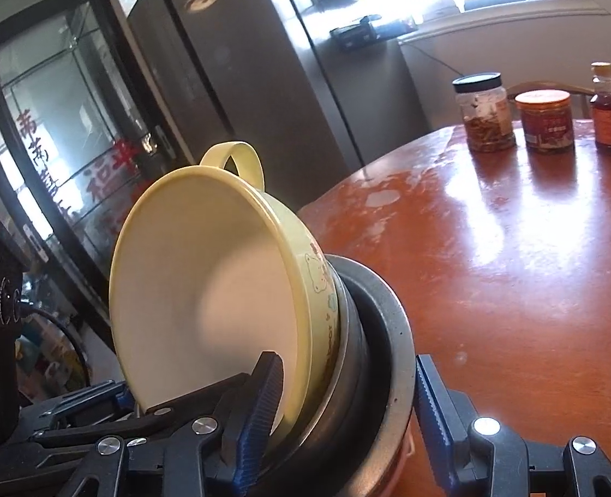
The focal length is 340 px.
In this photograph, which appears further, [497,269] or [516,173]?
[516,173]

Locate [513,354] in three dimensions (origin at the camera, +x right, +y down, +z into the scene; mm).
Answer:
(160, 81, 215)

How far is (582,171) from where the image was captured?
357 millimetres

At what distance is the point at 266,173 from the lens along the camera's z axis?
1296mm

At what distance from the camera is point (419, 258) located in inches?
14.57

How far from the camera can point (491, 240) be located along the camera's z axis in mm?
336

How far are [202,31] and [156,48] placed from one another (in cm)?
49.5

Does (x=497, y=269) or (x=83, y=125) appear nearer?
(x=497, y=269)

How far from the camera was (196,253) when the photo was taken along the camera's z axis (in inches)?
6.43

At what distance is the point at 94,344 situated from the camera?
2493 millimetres

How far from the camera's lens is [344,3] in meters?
0.969

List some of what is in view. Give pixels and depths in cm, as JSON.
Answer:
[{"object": "fridge", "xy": [256, 64], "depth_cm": 97.0}, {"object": "yellow bowl", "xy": [202, 293], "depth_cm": 16.7}, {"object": "sauce bottle", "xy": [608, 110], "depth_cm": 32.1}]

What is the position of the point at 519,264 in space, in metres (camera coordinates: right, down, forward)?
(0.212, 0.013, 0.287)

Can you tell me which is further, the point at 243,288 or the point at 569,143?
the point at 569,143

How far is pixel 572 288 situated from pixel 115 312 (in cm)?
34.3

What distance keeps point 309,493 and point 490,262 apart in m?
0.299

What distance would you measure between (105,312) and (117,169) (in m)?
0.698

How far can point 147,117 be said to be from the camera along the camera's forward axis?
1.522 m
